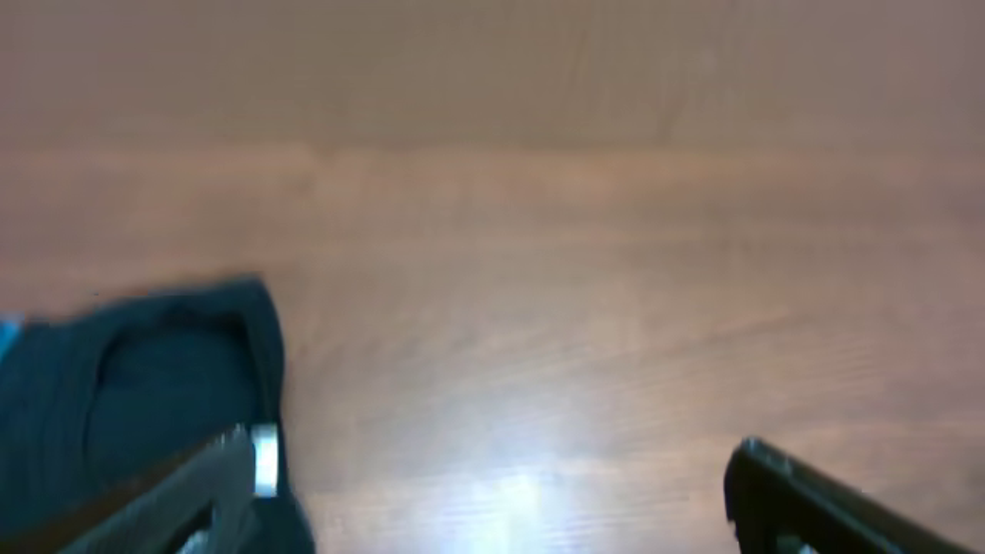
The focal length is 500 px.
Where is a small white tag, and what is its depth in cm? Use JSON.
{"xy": [265, 431], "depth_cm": 29.6}
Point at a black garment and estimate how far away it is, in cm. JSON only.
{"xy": [134, 379], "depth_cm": 28.9}
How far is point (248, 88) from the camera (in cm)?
49.6
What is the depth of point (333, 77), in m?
0.50
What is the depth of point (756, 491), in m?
0.09
